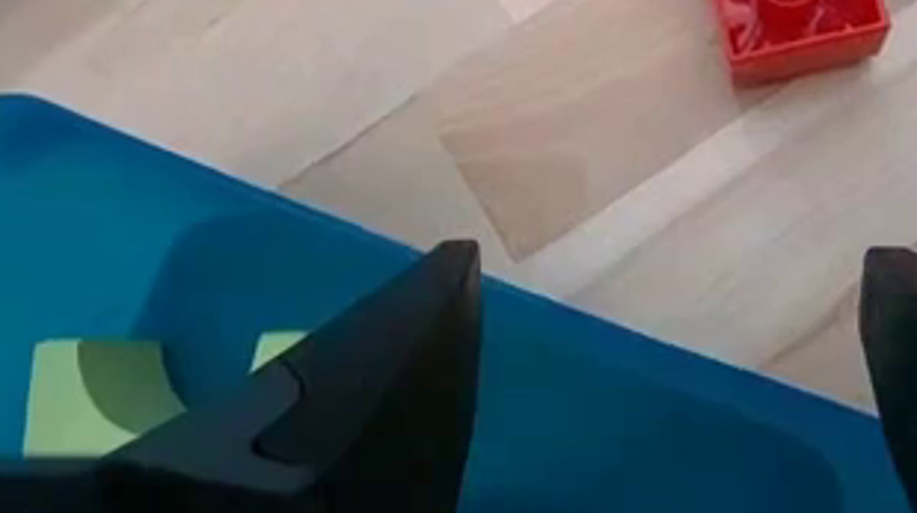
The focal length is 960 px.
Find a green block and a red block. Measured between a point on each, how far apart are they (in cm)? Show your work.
Green block: at (99, 398), depth ≈ 19.0 cm
Red block: at (799, 1), depth ≈ 19.2 cm
Gap in the image plane ≈ 16.0 cm
Depth gap = 19.2 - 19.0 = 0.2 cm
Distance = √(gap in the image plane² + depth gap²) = √(16.0² + 0.2²) = 16.0 cm
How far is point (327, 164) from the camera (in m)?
0.228
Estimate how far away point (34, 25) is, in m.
0.253
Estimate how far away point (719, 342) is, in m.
0.201
